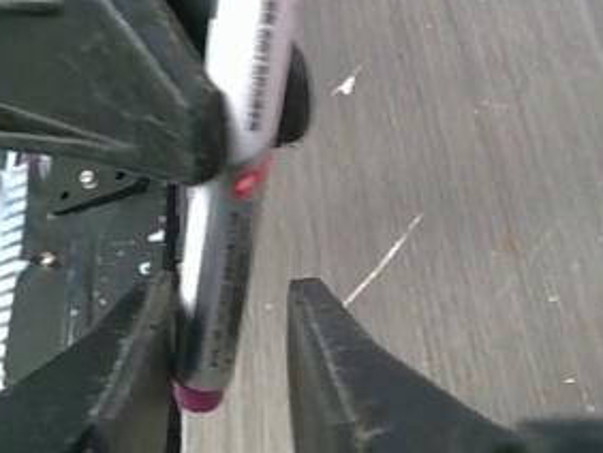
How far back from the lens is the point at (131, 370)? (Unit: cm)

9.7 cm

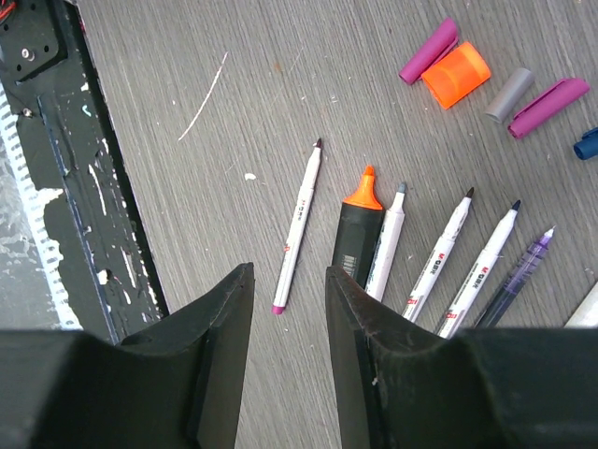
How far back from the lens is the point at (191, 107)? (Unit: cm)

29.8 cm

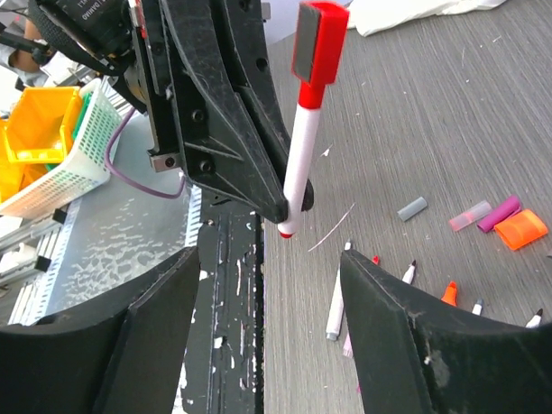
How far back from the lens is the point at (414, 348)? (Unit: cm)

7.1 cm

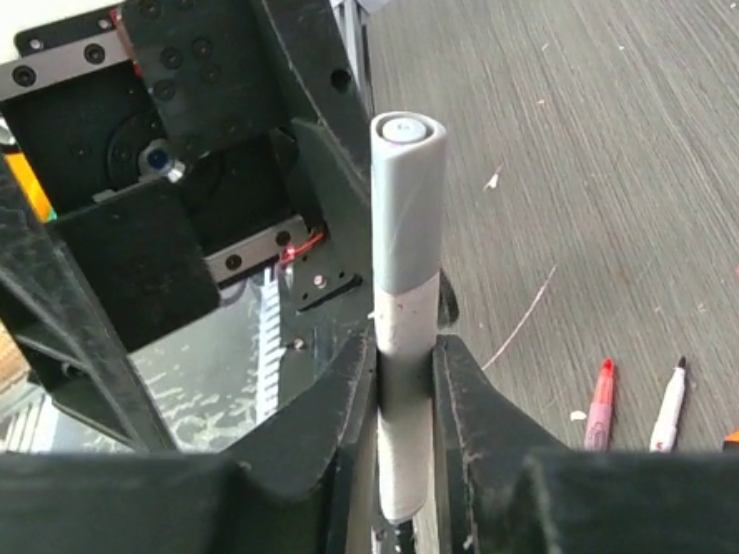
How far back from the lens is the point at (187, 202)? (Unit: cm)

21.9 cm

